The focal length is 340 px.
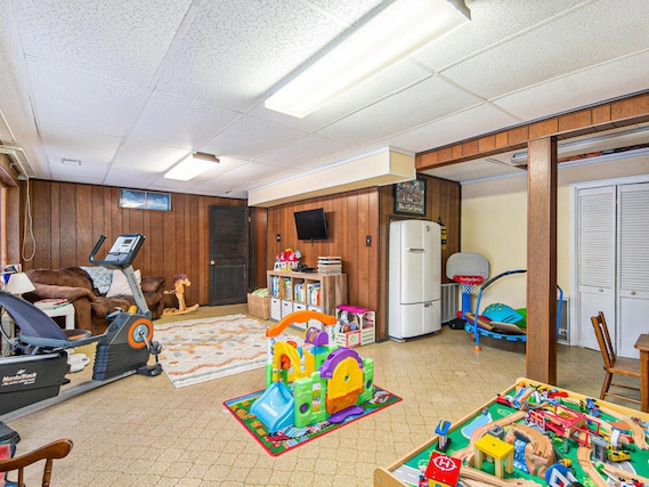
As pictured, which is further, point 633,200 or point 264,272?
point 264,272

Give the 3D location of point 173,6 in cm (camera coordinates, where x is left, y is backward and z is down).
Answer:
(68, -155, -108)

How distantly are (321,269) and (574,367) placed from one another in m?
3.25

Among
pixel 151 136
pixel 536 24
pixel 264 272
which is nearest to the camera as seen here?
pixel 536 24

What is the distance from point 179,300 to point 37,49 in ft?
17.4

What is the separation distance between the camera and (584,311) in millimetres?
4418

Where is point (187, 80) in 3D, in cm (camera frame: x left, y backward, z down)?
(91, -228, -109)

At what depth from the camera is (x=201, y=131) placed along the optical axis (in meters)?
3.30

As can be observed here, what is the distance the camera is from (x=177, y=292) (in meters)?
6.58

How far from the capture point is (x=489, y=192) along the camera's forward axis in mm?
5512

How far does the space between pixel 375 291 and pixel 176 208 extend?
15.1 ft

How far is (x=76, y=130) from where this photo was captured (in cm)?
327

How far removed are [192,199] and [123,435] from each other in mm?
5406

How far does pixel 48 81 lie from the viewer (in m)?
2.29

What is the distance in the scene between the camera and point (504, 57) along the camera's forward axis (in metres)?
1.99

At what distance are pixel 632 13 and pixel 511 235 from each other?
3.99m

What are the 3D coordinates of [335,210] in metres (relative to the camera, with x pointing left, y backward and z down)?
(-0.18, -5.33, -0.52)

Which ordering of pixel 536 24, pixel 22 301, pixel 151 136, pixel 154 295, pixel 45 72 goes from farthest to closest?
pixel 154 295
pixel 151 136
pixel 22 301
pixel 45 72
pixel 536 24

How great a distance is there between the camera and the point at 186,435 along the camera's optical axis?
94.7 inches

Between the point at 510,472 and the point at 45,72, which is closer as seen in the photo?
the point at 510,472

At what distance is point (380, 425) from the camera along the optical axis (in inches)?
98.6

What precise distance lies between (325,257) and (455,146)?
2509mm

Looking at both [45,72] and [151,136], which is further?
[151,136]
